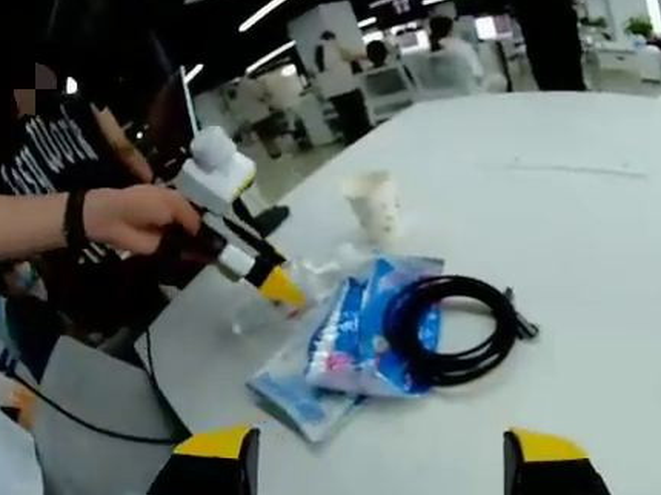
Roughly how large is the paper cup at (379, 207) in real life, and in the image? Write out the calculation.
Physical span ~ 9.8 cm
Opposite edges: (361, 174), (396, 238)
Span in pixels = sqrt((396 - 361)**2 + (238 - 174)**2) = 73 px
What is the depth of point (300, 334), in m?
0.345
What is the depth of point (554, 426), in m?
0.186
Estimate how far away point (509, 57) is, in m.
2.588
